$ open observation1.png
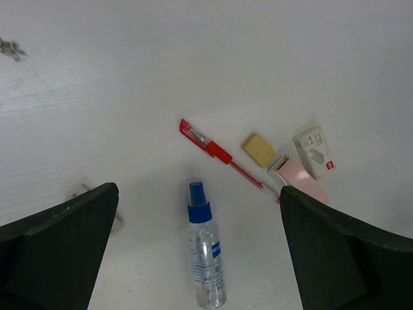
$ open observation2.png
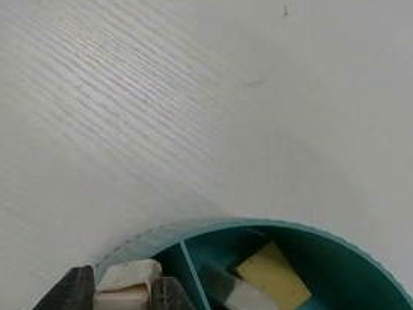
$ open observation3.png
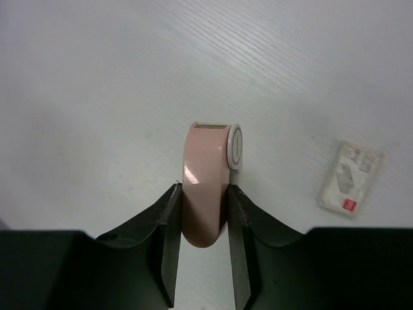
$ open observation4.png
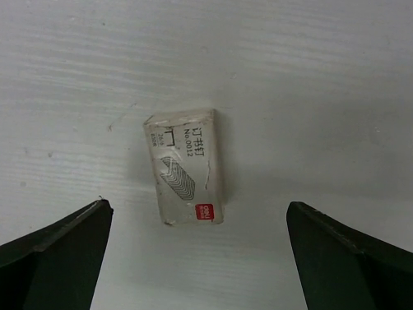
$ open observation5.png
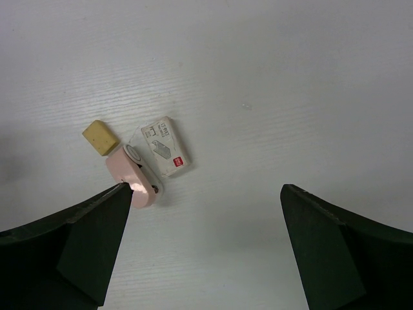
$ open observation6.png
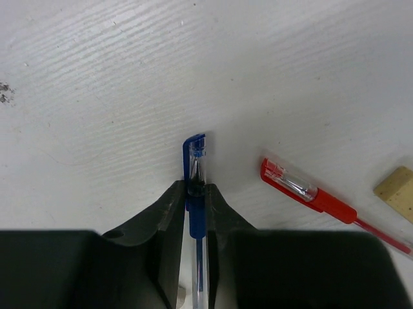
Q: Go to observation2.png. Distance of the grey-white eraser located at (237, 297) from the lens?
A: 8.6 in
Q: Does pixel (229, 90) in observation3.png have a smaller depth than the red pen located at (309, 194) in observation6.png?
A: no
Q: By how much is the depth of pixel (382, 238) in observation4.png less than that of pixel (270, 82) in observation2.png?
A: 5.6 in
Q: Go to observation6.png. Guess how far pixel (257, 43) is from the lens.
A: 4.8 in
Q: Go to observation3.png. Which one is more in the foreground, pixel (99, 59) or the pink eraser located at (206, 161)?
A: the pink eraser located at (206, 161)
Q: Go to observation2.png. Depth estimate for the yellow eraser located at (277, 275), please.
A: 10.3 in
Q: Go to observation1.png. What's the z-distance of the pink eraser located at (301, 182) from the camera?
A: 10.9 in
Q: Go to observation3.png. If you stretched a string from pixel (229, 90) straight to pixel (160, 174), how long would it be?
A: 4.1 in
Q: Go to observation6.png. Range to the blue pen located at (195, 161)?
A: 5.5 in
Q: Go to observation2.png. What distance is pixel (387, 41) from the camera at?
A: 13.1 in
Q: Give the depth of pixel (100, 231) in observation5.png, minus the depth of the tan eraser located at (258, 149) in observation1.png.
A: -6.8 in
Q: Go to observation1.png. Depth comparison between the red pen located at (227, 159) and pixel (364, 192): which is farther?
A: pixel (364, 192)
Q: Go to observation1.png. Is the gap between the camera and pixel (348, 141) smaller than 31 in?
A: yes
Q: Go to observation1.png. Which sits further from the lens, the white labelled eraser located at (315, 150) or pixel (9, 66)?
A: the white labelled eraser located at (315, 150)
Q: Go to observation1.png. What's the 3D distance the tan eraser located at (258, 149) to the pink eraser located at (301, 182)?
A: 2.2 in
